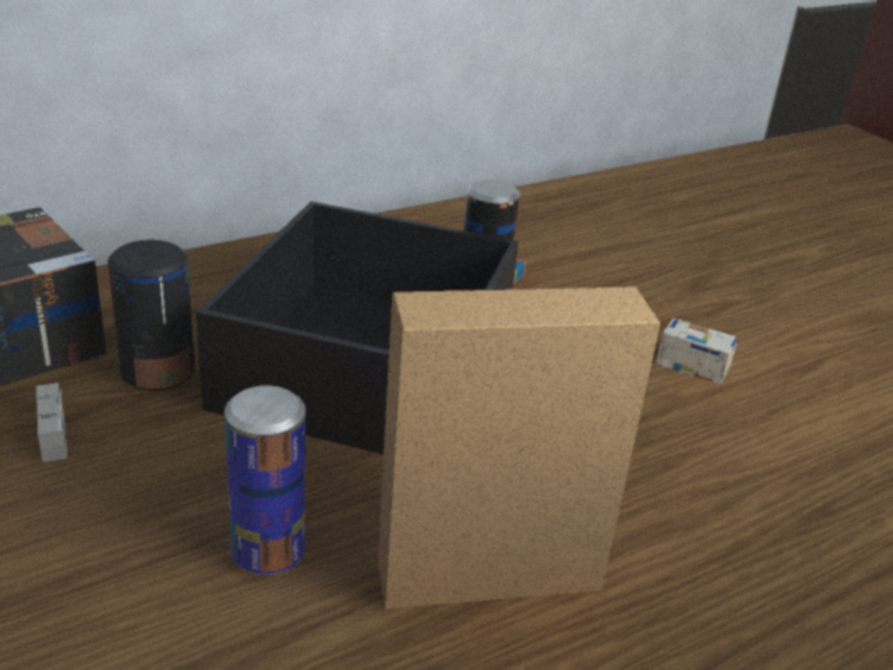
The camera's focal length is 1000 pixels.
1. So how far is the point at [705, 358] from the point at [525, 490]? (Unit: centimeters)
roughly 37.4 cm
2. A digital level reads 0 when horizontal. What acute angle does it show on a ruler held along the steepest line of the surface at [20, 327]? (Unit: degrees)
roughly 90°
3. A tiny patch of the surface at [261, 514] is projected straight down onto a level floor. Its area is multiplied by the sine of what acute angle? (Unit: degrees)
roughly 0°
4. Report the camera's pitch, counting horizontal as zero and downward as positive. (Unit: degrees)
roughly 32°
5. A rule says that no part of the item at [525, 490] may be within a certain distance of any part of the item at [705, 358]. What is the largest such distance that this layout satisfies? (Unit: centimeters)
roughly 28.6 cm
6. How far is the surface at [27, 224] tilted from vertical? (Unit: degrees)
roughly 90°
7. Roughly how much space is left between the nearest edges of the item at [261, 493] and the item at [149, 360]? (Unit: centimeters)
roughly 20.1 cm
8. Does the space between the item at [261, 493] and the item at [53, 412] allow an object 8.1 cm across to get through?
yes
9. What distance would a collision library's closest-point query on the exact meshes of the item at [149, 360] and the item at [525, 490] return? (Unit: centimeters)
roughly 28.1 cm
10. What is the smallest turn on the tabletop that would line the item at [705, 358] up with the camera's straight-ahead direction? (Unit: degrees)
roughly 65°
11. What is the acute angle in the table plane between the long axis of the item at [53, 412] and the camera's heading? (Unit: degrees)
roughly 23°
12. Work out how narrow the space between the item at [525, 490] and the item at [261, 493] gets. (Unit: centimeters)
roughly 5.4 cm
